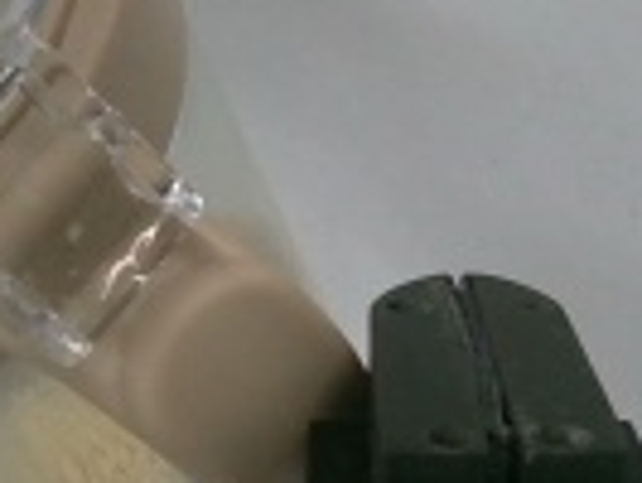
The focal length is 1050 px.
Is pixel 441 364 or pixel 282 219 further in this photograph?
pixel 282 219

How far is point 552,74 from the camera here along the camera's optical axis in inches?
7.78

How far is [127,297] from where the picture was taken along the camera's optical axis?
0.254 ft

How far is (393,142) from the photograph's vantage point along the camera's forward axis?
0.652 feet

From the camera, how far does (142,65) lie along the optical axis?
0.105 m

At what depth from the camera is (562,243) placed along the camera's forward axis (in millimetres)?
179

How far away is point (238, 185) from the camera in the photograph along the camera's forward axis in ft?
0.663

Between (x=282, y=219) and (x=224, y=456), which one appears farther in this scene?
(x=282, y=219)

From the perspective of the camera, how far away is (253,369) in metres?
0.083

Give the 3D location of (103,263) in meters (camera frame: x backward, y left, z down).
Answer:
(-0.081, 0.016, 0.002)

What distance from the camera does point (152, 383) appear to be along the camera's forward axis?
7.9 centimetres

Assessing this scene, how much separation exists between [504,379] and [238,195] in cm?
12.3

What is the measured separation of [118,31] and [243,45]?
0.397 ft

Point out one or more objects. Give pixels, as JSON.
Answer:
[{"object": "little pale powder", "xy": [55, 480]}]

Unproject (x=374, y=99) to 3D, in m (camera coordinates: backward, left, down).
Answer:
(-0.205, -0.011, -0.027)

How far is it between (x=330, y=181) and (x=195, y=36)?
0.166ft
